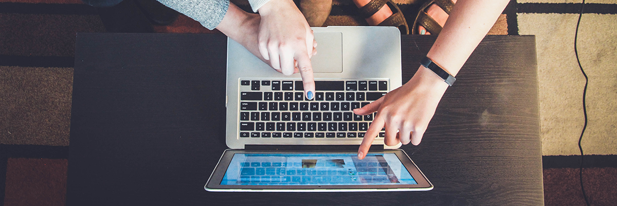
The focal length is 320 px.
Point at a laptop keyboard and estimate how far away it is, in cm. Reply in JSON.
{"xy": [305, 113], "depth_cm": 57.3}
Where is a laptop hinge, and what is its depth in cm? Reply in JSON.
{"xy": [309, 147], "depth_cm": 58.0}
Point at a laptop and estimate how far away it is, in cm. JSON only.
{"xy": [317, 123], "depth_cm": 57.3}
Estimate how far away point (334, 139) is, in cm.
57.1
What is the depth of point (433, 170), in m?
0.579
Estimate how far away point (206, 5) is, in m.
0.528
